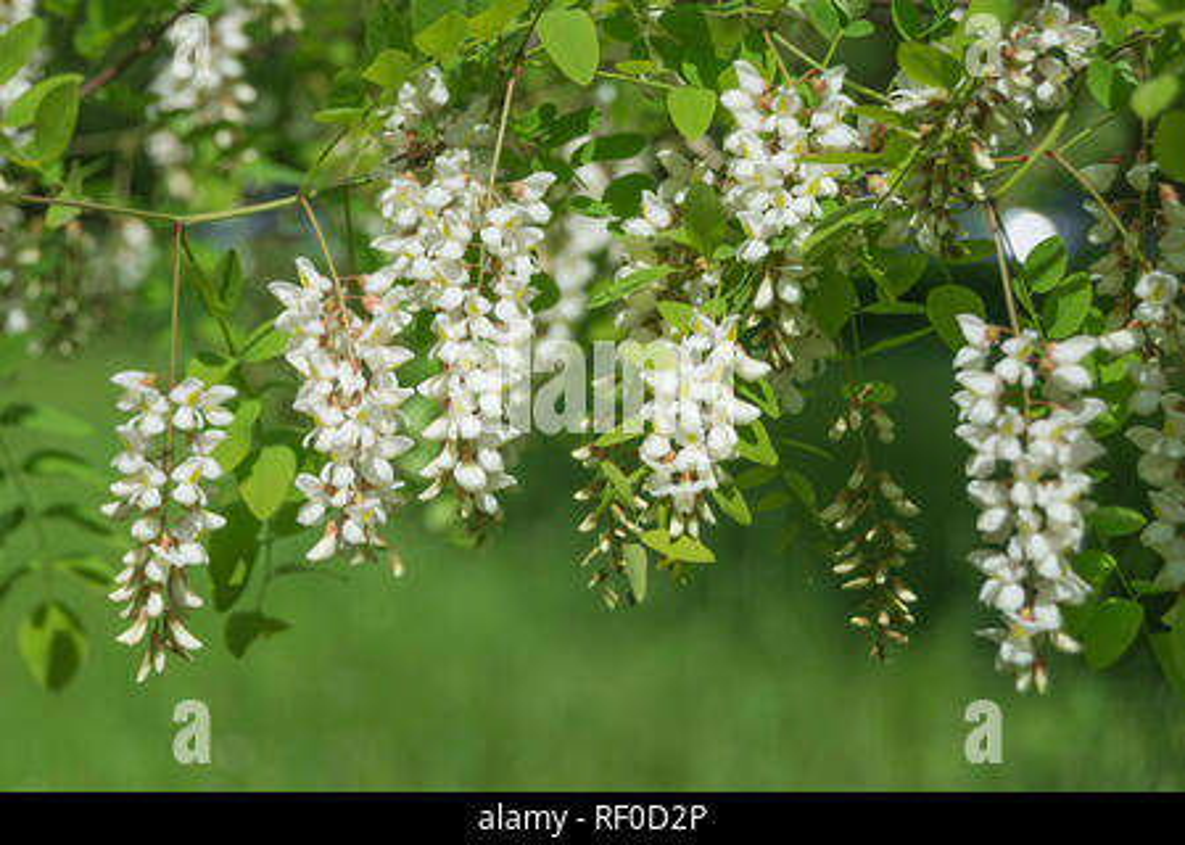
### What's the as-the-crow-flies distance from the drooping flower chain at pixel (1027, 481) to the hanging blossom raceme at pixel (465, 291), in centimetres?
20.2 cm

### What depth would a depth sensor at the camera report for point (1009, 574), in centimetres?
56.4 cm

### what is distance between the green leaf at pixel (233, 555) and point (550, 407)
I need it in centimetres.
13.4 cm

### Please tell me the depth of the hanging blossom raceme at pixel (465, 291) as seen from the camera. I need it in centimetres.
62.0 cm

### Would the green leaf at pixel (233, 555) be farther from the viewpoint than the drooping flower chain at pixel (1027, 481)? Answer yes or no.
Yes

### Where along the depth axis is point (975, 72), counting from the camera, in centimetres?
58.7 cm

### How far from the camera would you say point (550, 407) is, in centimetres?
68.1 cm

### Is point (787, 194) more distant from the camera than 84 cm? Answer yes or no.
No

